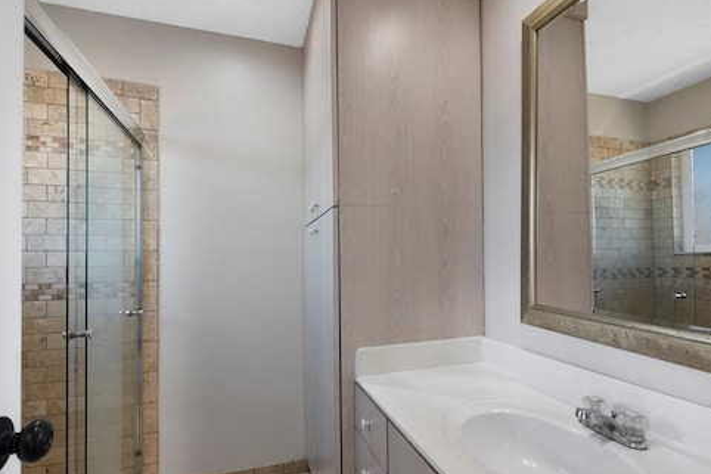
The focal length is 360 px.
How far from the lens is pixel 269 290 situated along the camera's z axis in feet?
6.70

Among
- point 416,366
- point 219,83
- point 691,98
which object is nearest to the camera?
point 691,98

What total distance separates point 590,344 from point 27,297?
5.68 ft

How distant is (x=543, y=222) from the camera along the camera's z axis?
118 centimetres

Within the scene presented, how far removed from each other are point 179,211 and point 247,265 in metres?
0.44

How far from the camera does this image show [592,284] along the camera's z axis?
40.1 inches

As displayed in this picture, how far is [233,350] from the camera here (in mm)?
1958

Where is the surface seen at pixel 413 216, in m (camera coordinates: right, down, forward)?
(0.23, -0.07, 1.39)

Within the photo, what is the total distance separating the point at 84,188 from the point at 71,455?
1.00 meters

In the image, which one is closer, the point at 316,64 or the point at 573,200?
the point at 573,200

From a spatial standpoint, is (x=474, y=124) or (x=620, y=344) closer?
(x=620, y=344)

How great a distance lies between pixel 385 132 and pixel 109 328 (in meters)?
1.46

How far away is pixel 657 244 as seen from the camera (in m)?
0.86

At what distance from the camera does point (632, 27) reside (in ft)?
3.16

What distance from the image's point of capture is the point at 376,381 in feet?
4.04

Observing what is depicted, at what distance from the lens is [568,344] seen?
1067mm

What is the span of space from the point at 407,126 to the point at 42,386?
1544 mm

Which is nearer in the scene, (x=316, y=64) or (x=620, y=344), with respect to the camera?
(x=620, y=344)

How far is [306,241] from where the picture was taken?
197cm

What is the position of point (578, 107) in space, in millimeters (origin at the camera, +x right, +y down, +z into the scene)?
(675, -386, 1099)

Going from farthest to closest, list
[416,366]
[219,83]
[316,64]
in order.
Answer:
[219,83] > [316,64] > [416,366]

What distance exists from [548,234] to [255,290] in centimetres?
149

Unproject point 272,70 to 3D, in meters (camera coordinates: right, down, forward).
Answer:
(-0.46, -0.93, 2.14)
